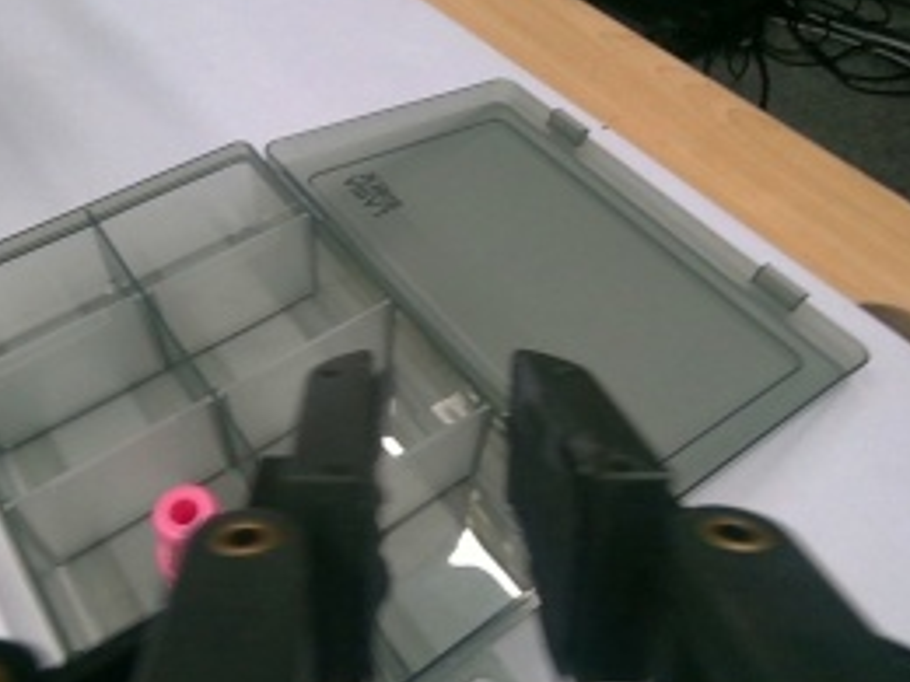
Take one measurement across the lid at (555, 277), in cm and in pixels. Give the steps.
Actual span ≈ 20.1 cm
Opposite edges: (350, 124), (762, 432)
Apparent span = √((762 - 350)² + (432 - 124)²) = 514 px
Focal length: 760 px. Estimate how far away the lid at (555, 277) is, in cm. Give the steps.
Depth = focal length × actual span / apparent span = 760 × 20.1 / 514 = 29.7 cm
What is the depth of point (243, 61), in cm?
39.0
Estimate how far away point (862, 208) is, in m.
0.356
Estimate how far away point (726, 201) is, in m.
0.359
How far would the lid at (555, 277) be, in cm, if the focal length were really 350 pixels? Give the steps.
Depth = focal length × actual span / apparent span = 350 × 20.1 / 514 = 13.7 cm
